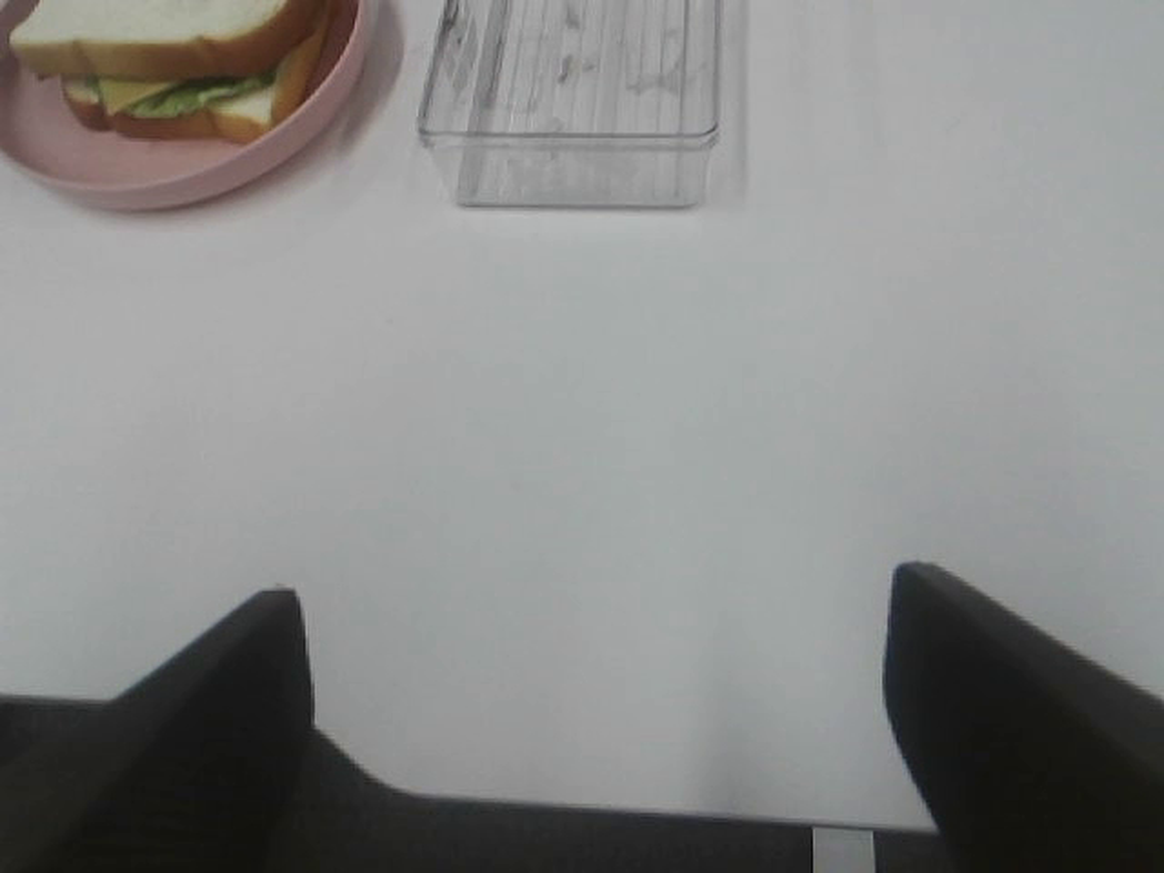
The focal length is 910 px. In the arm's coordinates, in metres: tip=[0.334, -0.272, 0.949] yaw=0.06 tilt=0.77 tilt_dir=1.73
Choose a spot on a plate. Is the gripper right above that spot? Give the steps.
Plate: at (106, 171)
Spot straight below the gripper: (622, 734)
Error right in the picture ≈ -0.254 m
Error up in the picture ≈ 0.268 m
Picture right, in the arm's axes = (cos(yaw), sin(yaw)) = (cos(0.06), sin(0.06)) = (0.998, 0.060)
Picture up, in the arm's axes = (-sin(yaw), cos(yaw)) = (-0.060, 0.998)
Move = error right × picture right + error up × picture up = -0.254 × (0.998, 0.060) + 0.268 × (-0.060, 0.998) = (-0.270, 0.252) m
Goal = tip + move = (0.334, -0.272) + (-0.270, 0.252) = (0.064, -0.020) m
Length of the move = √((-0.270)² + 0.252²) = 0.369 m
Lined up (within 0.02 m)? 0.369 ≥ 0.02, so no
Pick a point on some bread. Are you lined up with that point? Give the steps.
Bread: at (175, 40)
Spot straight below the gripper: (622, 734)
Error right in the picture ≈ -0.213 m
Error up in the picture ≈ 0.320 m
Picture right, in the arm's axes = (cos(yaw), sin(yaw)) = (cos(0.06), sin(0.06)) = (0.998, 0.060)
Picture up, in the arm's axes = (-sin(yaw), cos(yaw)) = (-0.060, 0.998)
Move = error right × picture right + error up × picture up = -0.213 × (0.998, 0.060) + 0.320 × (-0.060, 0.998) = (-0.232, 0.307) m
Goal = tip + move = (0.334, -0.272) + (-0.232, 0.307) = (0.102, 0.035) m
Length of the move = √((-0.232)² + 0.307²) = 0.385 m
Lined up (within 0.02 m)? 0.385 ≥ 0.02, so no
